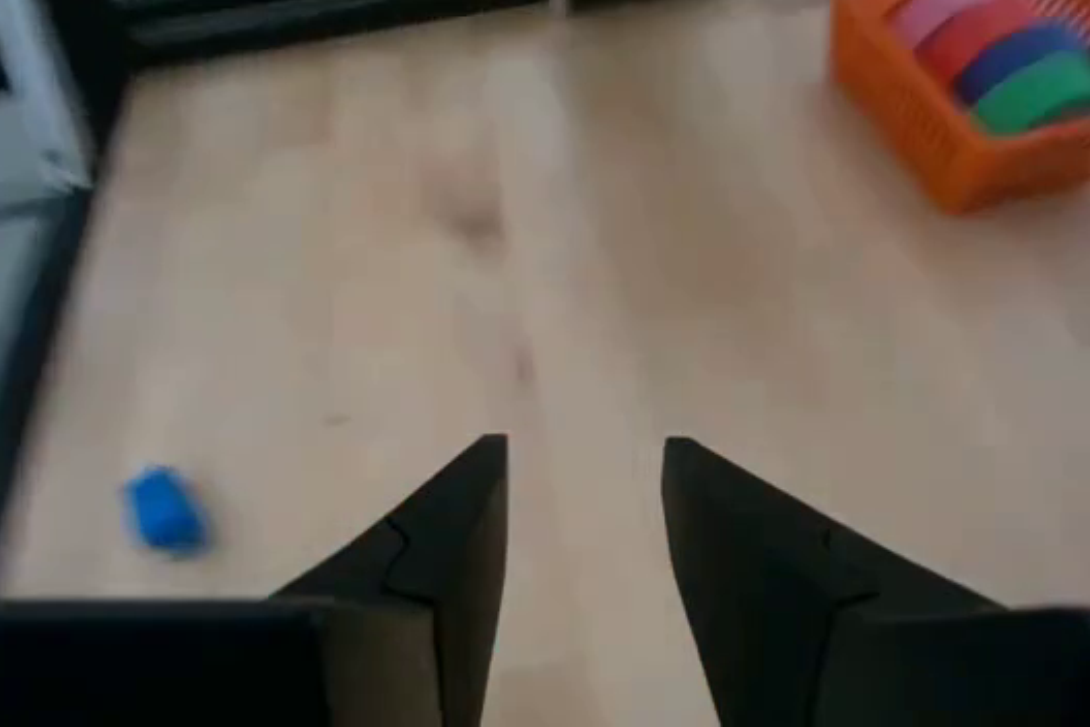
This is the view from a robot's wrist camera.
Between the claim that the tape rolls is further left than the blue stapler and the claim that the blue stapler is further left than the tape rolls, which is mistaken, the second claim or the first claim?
the first claim
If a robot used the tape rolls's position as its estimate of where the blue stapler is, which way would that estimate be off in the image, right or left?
right
